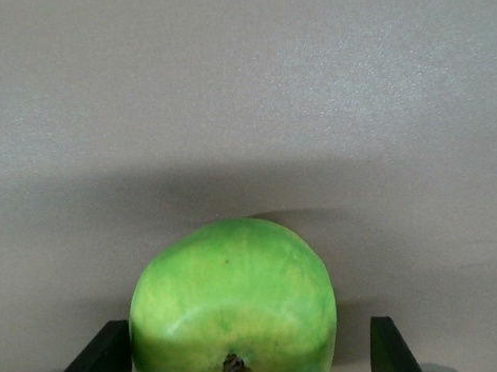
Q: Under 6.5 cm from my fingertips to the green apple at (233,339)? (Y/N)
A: Y
